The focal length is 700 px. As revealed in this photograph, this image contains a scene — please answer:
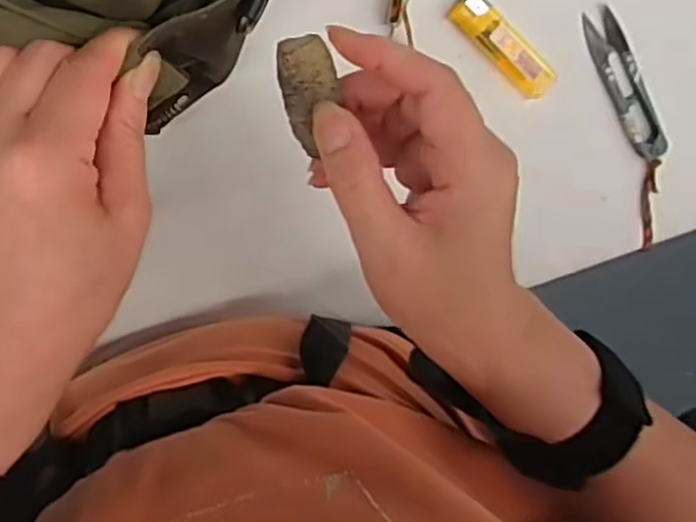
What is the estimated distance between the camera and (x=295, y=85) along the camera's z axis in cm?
26.9

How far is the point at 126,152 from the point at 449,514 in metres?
0.161

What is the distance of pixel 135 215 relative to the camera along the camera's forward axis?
249mm

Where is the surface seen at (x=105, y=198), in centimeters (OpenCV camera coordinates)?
(-8.7, -2.2, 24.1)

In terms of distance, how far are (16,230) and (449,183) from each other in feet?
0.506

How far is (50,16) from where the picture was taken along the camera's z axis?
0.896 feet

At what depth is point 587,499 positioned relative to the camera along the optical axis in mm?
371

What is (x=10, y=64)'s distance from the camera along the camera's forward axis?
0.230 m

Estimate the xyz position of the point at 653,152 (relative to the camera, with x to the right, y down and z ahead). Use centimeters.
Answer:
(18.9, -7.6, 49.9)

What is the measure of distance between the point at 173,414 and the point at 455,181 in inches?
6.83

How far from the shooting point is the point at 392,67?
0.853 feet

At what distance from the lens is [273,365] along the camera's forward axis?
372 millimetres

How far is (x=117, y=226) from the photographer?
9.47 inches

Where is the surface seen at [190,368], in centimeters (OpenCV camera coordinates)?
(-8.4, 5.4, 37.1)

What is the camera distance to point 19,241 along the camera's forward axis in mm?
220
